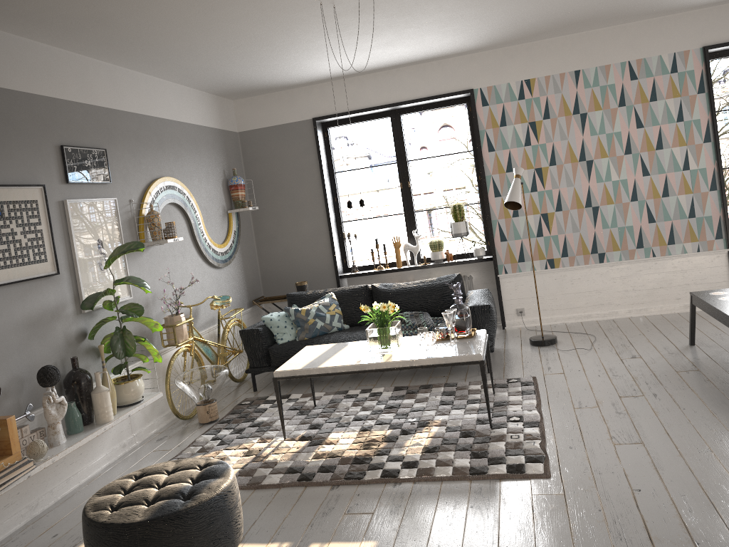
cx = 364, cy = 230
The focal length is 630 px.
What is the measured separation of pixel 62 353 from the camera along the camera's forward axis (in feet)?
13.8

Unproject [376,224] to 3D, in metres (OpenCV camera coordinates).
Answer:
(0.77, -0.35, 38.80)

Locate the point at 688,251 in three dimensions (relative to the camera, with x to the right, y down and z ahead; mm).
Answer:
(3310, 218, 6429)

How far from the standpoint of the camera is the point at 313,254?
24.1 feet

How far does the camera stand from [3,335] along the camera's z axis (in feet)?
12.3

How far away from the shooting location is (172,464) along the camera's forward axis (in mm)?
3354

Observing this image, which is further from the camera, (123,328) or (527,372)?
(527,372)

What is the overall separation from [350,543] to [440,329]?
6.17 feet

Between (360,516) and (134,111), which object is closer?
(360,516)

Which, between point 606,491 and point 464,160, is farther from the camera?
point 464,160

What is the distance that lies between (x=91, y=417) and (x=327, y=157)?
412cm

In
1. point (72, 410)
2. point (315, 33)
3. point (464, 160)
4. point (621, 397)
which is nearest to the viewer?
point (72, 410)

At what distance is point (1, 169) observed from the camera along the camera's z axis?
390 centimetres

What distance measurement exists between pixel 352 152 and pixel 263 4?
34708 millimetres

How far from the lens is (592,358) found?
5.31 m

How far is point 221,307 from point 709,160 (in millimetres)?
5043

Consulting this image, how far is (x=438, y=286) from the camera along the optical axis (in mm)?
5919

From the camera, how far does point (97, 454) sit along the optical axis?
439cm

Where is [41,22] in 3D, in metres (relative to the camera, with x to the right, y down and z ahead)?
(-2.05, -1.32, 4.00)

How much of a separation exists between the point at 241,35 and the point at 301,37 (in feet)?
1.73

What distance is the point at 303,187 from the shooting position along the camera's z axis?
7.30m

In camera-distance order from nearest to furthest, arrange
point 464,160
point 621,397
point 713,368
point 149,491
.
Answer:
1. point 149,491
2. point 621,397
3. point 713,368
4. point 464,160

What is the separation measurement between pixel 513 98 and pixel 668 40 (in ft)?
5.25
